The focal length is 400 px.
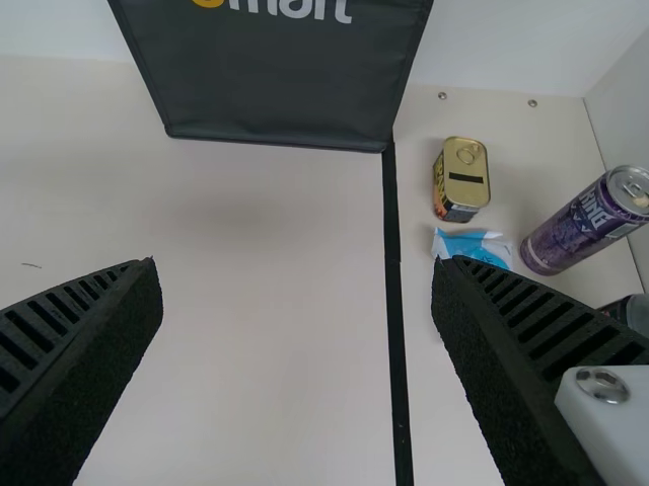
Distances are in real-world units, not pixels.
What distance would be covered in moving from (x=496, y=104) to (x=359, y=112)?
0.248 meters

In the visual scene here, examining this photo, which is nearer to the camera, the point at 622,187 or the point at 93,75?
the point at 622,187

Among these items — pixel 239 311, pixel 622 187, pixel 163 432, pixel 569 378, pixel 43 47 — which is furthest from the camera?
pixel 43 47

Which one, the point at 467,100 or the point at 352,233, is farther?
the point at 467,100

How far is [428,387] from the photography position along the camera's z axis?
41.5 cm

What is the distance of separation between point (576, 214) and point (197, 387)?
0.419 metres

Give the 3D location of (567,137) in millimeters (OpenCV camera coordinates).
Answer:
(353, -154, 575)

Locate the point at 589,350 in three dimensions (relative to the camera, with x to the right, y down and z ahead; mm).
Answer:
(49, 20, 73)

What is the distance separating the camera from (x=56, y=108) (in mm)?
532

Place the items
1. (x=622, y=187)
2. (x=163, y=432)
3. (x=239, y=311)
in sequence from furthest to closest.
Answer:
(x=239, y=311)
(x=163, y=432)
(x=622, y=187)

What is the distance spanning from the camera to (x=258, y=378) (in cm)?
40.8

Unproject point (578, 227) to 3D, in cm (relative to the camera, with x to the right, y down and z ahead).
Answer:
(25.3, -1.5, 39.5)

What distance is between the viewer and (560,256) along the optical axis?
0.436m

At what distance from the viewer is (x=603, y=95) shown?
57.1 cm

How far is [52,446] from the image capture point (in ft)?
0.216

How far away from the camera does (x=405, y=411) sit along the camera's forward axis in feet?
1.327

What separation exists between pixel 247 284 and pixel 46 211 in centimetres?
26.0

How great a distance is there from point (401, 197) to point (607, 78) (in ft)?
1.190

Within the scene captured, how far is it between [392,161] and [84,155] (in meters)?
0.399

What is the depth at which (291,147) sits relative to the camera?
1.743 ft

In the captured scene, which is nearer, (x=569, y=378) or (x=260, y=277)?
(x=569, y=378)

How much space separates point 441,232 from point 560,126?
293 millimetres

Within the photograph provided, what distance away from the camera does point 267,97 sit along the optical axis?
18.23 inches
